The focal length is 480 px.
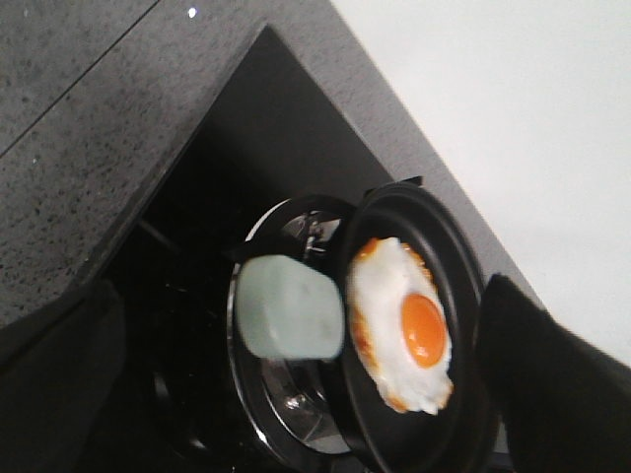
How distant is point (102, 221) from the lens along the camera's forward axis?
23.4cm

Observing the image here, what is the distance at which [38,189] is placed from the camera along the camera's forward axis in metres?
0.216

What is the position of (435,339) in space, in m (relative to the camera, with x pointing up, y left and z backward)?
(-0.073, -0.070, -0.284)

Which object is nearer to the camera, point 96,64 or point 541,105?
point 96,64

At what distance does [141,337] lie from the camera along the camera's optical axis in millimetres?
234

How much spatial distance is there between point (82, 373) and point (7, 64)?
0.193m

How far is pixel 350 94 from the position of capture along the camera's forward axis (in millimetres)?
436

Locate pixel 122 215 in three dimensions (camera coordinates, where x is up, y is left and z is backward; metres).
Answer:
(0.000, 0.097, -0.243)

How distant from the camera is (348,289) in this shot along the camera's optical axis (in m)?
0.249

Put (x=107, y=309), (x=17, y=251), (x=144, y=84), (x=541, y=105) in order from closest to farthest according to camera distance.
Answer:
(x=107, y=309) → (x=17, y=251) → (x=144, y=84) → (x=541, y=105)

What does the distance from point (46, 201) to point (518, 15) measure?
0.379 m

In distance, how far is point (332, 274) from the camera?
0.227 meters

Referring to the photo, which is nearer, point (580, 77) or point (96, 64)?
point (96, 64)

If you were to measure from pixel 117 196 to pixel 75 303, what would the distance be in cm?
17.4

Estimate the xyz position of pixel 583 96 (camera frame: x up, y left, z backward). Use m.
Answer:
(0.107, -0.241, -0.440)

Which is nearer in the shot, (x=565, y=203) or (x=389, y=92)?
(x=389, y=92)

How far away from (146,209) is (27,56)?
0.288ft

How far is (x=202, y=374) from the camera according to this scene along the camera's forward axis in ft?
0.830

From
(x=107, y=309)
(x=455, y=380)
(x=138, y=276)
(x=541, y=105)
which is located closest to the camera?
(x=107, y=309)

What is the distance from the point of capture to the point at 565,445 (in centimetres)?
7.2

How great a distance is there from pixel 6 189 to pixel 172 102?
4.13 inches

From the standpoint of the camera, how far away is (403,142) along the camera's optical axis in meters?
0.494

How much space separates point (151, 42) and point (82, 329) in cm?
24.0
